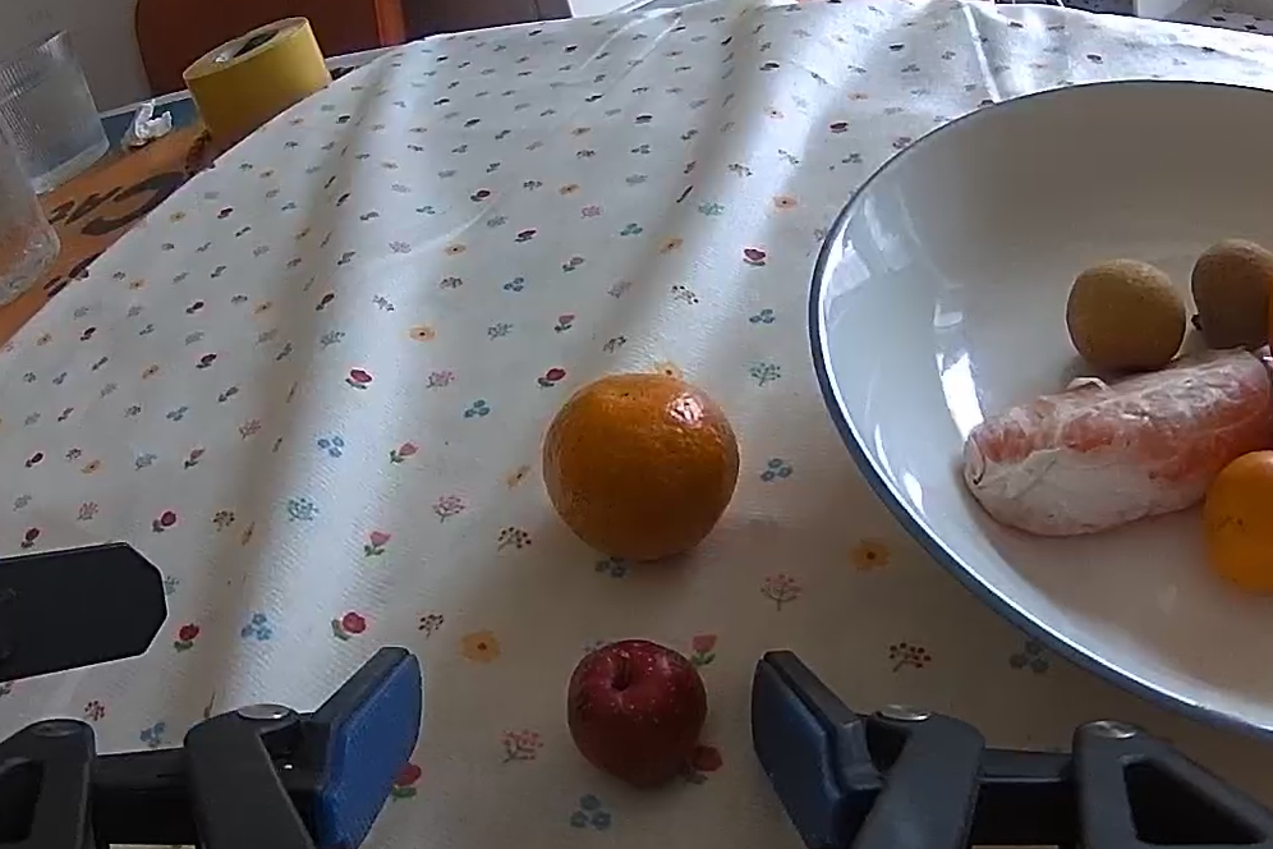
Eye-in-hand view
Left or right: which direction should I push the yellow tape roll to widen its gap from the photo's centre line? left
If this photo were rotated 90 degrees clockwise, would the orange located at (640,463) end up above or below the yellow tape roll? below
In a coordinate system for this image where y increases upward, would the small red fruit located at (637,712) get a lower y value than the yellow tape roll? yes
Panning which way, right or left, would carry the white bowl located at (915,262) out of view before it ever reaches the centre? left
